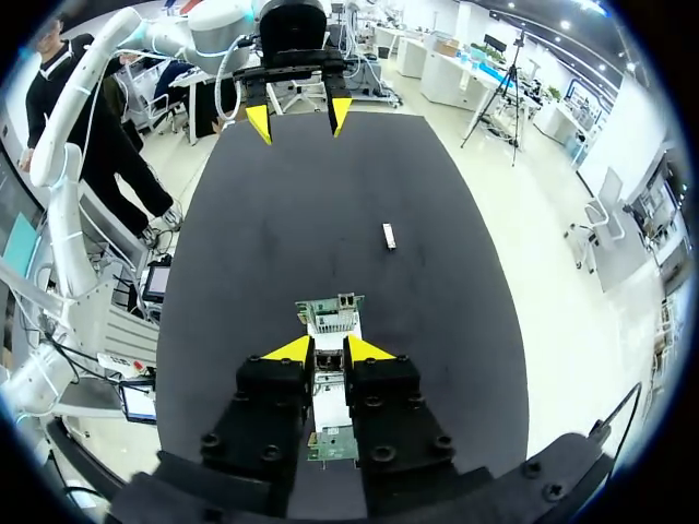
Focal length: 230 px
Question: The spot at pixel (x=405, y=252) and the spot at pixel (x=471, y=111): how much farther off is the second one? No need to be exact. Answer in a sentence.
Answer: The spot at pixel (x=471, y=111) is 1.96 meters farther back.

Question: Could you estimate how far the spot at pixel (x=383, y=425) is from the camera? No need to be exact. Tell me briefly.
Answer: Depth: 0.06 meters.

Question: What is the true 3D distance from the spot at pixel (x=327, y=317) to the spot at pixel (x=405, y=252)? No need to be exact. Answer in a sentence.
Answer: That's roughly 0.22 meters.

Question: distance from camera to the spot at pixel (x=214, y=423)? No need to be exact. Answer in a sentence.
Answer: It's roughly 0.25 meters from the lens.

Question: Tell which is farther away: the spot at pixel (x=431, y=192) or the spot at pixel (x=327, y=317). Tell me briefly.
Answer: Probably the spot at pixel (x=431, y=192).

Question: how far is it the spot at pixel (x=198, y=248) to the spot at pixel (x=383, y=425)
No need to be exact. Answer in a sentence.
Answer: I'd say 0.46 meters.

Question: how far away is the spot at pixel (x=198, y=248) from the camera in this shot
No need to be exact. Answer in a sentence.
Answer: I'd say 0.41 meters.

